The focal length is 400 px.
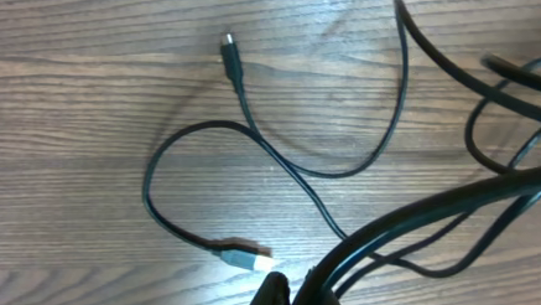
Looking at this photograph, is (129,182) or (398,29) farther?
(129,182)

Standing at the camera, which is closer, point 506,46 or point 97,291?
point 506,46

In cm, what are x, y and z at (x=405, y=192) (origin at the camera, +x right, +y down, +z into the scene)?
(10.8, 3.2, 31.5)

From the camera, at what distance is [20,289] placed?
13.06 inches

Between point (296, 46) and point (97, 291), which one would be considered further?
point (97, 291)

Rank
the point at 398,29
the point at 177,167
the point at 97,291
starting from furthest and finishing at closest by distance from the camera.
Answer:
the point at 97,291
the point at 177,167
the point at 398,29

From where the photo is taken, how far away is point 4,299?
334 mm

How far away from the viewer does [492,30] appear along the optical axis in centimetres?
28.1

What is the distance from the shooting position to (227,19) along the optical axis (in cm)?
27.7

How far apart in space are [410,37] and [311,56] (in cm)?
7.3

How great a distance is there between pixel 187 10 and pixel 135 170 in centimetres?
12.1

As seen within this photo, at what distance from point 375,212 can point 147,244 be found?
7.18 inches

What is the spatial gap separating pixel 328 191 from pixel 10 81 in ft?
0.781

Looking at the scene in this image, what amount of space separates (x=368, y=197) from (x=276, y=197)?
73 millimetres

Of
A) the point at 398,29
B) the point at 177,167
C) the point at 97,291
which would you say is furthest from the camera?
the point at 97,291

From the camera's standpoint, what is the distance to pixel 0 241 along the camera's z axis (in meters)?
0.320

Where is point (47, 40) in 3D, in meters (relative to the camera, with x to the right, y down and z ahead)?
(-0.149, -0.075, 0.280)

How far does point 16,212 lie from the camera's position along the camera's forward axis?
0.313 metres

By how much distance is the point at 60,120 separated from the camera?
29.5cm

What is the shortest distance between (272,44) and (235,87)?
0.132ft

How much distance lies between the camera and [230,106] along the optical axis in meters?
0.294

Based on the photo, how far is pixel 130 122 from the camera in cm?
29.6

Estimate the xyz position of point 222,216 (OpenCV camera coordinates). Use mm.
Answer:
(-37, 50, 318)
